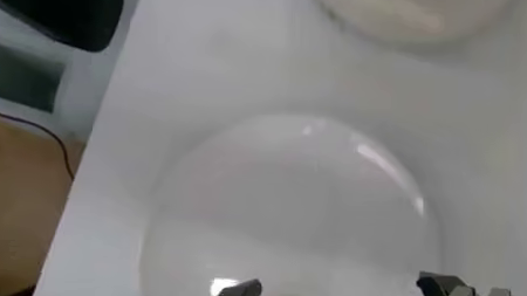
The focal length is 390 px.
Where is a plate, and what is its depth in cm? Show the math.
Location: (289, 204)
Opposite edges: (145, 239), (427, 203)
Size in the image = √((427 − 145)² + (239 − 203)²) = 284 px
Real size ≈ 30.9 cm
Distance from the camera = focal length × real size ÷ size in the image = 390 × 30.9 ÷ 284 = 42.4 cm
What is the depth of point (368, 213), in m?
0.436
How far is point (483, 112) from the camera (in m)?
0.476
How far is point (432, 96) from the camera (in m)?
0.470
